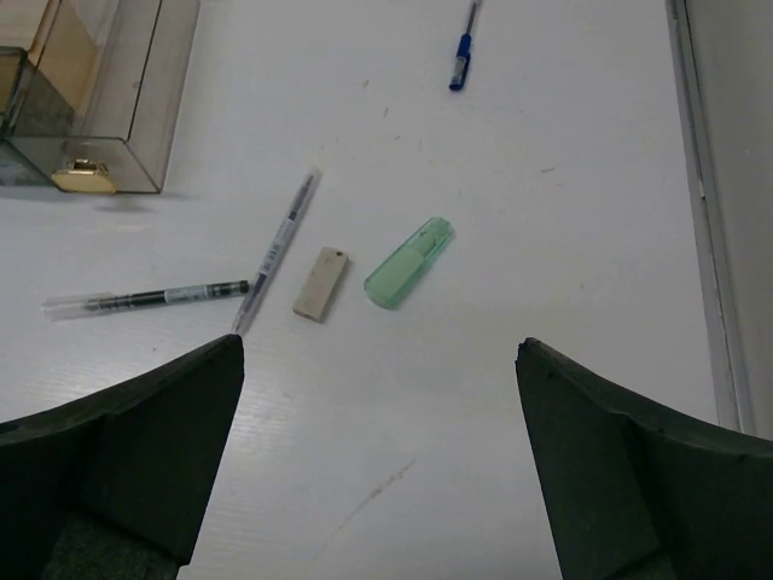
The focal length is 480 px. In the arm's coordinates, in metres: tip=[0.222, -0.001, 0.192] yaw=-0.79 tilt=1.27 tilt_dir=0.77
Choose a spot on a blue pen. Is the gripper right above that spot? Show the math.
Blue pen: pixel (465, 42)
Where the gripper would land: (380, 420)
Offset right in the image: about 0.073 m
Offset up in the image: about 0.336 m
Image right, in the arm's axes = (cos(yaw), sin(yaw)) = (cos(-0.79), sin(-0.79)) = (0.704, -0.710)
Image up, in the arm's axes = (-sin(yaw), cos(yaw)) = (0.710, 0.704)
Move = offset right * image right + offset up * image up = 0.073 * (0.704, -0.710) + 0.336 * (0.710, 0.704) = (0.290, 0.185) m
New position = tip + move = (0.222, -0.001) + (0.290, 0.185) = (0.512, 0.184) m
Length of the move = sqrt(0.290^2 + 0.185^2) = 0.344 m
Lined up (within 0.02 m)? 0.344 >= 0.02, so no
